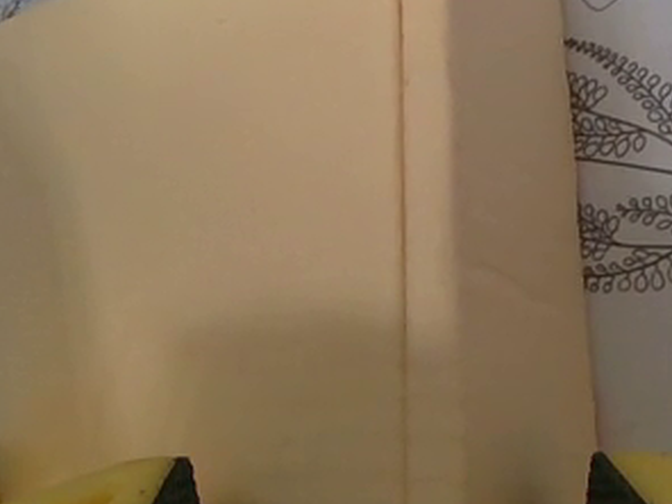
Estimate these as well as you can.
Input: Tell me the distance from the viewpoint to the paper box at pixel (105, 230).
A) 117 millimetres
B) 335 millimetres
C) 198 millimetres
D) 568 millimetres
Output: A)
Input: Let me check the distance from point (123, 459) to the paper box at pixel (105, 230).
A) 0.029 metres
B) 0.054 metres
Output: A)
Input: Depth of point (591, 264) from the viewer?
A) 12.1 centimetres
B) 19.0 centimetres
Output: A)
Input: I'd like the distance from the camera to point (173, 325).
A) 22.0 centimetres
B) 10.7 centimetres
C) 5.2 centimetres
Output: B)
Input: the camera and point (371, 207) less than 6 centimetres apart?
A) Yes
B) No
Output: B)
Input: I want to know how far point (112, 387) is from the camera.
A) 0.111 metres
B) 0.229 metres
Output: A)
